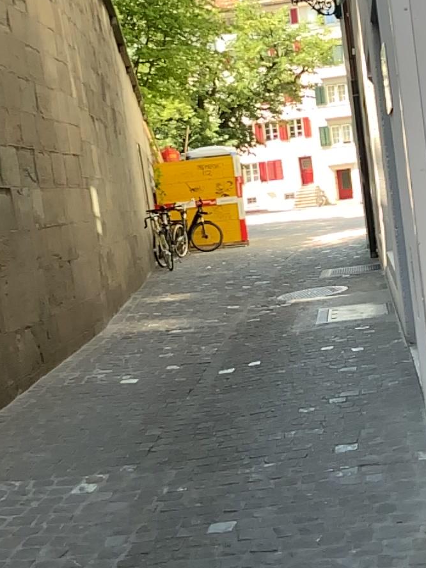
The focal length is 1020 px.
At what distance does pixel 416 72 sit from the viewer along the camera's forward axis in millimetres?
3537

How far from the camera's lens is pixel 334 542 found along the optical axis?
3520mm

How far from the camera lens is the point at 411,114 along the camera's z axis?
3.62 m

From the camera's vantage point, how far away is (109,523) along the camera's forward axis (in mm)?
4104

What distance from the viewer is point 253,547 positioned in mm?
3607
